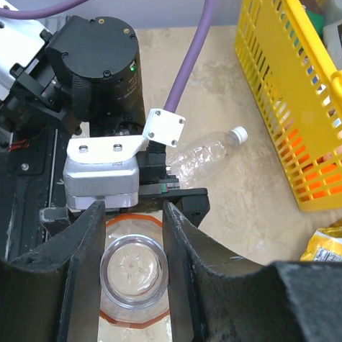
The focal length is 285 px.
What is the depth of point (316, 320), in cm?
3.0
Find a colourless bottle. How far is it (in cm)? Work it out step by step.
Position in the image: (204, 154)
Edges: (200, 138), (220, 169)
Size in the image = sqrt((220 - 200)^2 + (169 - 138)^2) = 37 px
True size: about 7.2 cm
Depth = focal length * true size / size in the image = 285 * 7.2 / 37 = 55.5 cm
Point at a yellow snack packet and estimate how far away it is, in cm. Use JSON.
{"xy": [333, 245], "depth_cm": 44.3}
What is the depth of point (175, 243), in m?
0.10
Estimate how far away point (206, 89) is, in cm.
59.2
